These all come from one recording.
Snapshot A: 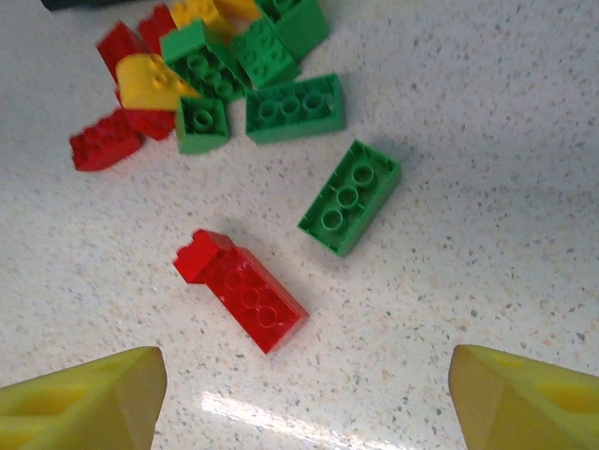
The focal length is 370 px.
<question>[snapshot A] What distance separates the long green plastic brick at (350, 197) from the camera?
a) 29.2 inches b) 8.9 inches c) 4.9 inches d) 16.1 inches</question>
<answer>b</answer>
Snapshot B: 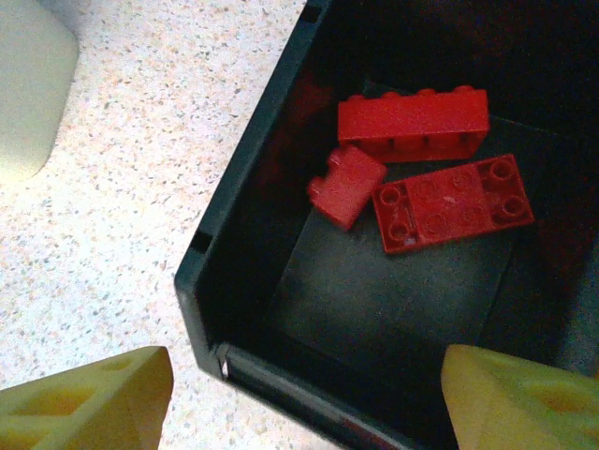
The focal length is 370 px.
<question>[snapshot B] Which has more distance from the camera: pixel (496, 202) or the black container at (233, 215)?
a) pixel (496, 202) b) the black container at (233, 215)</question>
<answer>a</answer>
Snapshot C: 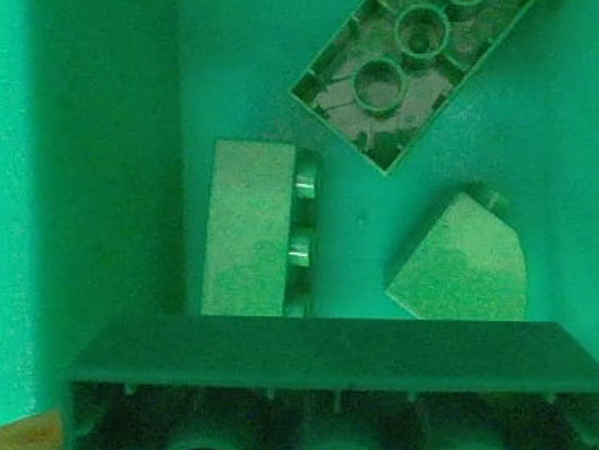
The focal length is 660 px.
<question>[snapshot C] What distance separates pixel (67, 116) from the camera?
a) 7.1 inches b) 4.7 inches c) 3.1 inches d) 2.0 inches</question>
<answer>b</answer>
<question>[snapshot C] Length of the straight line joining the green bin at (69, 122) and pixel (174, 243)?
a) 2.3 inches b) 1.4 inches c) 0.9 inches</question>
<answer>a</answer>
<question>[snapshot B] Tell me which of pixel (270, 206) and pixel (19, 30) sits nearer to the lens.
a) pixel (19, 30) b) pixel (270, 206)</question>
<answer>b</answer>
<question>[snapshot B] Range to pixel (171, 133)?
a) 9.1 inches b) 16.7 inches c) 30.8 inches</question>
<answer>a</answer>
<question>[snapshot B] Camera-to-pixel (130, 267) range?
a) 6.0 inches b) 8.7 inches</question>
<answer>b</answer>
